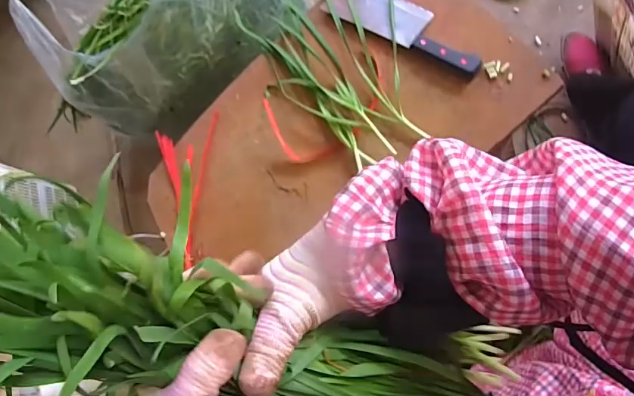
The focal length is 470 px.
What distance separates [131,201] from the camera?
1.350 m

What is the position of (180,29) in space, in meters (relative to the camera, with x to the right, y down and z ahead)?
(-0.276, -0.338, 0.865)

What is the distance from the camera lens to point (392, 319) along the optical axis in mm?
316

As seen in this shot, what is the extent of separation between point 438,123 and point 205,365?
455mm

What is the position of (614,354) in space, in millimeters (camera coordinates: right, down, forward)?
(167, 87, 213)

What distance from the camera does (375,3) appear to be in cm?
66.6

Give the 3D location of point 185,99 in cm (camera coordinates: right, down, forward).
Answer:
(-28.1, -21.1, 95.9)

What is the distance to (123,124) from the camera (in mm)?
1026

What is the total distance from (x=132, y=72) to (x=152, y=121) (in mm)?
135

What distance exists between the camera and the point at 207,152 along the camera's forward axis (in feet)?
2.544

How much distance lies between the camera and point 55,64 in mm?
959

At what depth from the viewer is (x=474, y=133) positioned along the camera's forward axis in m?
0.560

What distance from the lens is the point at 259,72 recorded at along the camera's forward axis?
758mm

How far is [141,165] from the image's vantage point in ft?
4.595
